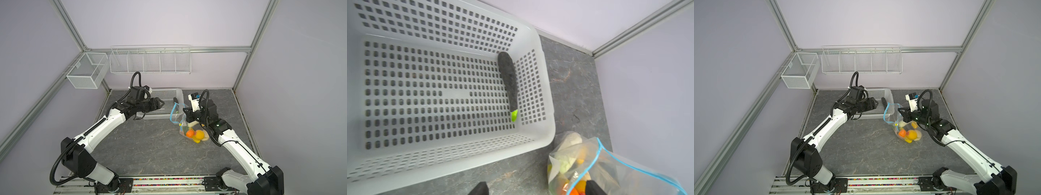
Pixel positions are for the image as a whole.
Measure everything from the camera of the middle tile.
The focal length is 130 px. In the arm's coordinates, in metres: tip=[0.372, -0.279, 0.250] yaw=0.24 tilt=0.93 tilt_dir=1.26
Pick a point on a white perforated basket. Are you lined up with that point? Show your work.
White perforated basket: pixel (547, 100)
Spot straight below the gripper: (468, 169)
Offset right in the picture ≈ 0.125 m
Offset up in the picture ≈ 0.133 m
Picture right, in the arm's axes = (cos(yaw), sin(yaw)) = (cos(0.24), sin(0.24)) = (0.971, 0.238)
Picture up, in the arm's axes = (-sin(yaw), cos(yaw)) = (-0.238, 0.971)
Move = offset right × picture right + offset up × picture up = 0.125 × (0.971, 0.238) + 0.133 × (-0.238, 0.971) = (0.090, 0.159) m
Target = tip + move = (0.372, -0.279) + (0.090, 0.159) = (0.462, -0.120) m
Distance to move = √(0.090² + 0.159²) = 0.183 m
Lined up (within 0.02 m)? 0.183 ≥ 0.02, so no
